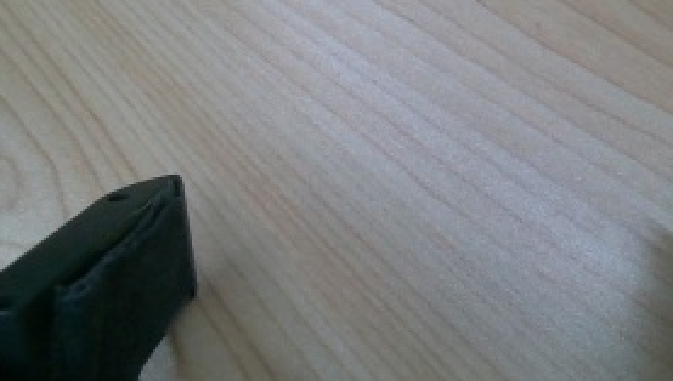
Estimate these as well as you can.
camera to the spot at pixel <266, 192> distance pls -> 10.6 centimetres, roughly.
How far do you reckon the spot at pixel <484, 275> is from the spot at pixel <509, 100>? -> Roughly 3.8 centimetres.
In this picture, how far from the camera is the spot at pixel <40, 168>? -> The camera is 11.4 centimetres from the spot at pixel <40, 168>.
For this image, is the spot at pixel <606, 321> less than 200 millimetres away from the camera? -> Yes.
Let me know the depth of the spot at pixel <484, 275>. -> I'd estimate 9.5 centimetres.
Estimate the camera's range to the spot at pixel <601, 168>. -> Looks like 10.0 centimetres.
